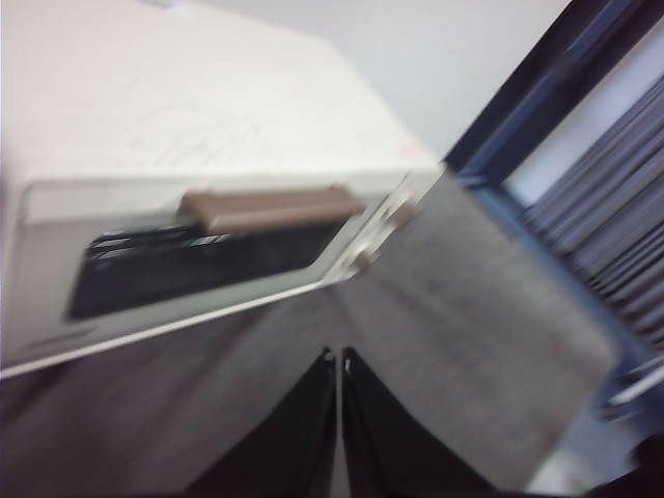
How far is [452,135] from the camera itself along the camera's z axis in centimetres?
164.2

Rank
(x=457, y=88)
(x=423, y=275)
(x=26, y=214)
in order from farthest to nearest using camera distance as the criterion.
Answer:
(x=457, y=88)
(x=423, y=275)
(x=26, y=214)

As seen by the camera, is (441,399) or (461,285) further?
(461,285)

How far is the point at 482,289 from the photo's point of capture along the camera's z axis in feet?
2.509

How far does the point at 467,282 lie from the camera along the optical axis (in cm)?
75.4

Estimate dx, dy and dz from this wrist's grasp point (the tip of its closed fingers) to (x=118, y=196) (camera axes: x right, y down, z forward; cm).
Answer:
(-11.0, -5.6, 11.0)

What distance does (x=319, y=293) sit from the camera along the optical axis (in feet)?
1.803

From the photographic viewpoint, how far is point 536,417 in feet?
1.999

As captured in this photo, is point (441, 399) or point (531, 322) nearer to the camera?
point (441, 399)

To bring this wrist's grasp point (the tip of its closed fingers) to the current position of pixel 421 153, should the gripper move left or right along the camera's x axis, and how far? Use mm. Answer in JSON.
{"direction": "right", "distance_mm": 75}

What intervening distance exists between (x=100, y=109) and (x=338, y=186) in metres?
0.161

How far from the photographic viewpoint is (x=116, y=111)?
0.249 m

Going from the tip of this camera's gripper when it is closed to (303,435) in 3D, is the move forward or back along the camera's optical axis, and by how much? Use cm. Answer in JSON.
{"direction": "back", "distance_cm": 4.4}

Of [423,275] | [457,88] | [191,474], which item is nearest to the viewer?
[191,474]

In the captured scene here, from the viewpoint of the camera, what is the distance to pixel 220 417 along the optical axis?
0.384m

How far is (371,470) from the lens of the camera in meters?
0.073

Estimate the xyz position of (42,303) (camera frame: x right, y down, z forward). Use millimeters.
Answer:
(-168, 30, 266)

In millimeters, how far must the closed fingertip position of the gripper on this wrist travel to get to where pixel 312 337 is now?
380

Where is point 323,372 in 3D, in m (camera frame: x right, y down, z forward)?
(-0.004, 0.027, 0.104)

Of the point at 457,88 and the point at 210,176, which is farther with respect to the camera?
the point at 457,88

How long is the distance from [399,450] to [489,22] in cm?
138.9

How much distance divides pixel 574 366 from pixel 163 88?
2.371 ft

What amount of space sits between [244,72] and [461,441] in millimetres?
424

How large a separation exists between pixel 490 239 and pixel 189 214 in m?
0.748

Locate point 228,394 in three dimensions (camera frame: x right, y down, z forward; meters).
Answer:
(-0.094, 0.124, 0.402)

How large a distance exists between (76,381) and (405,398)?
31.5cm

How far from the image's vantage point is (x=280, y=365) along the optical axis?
45.0 centimetres
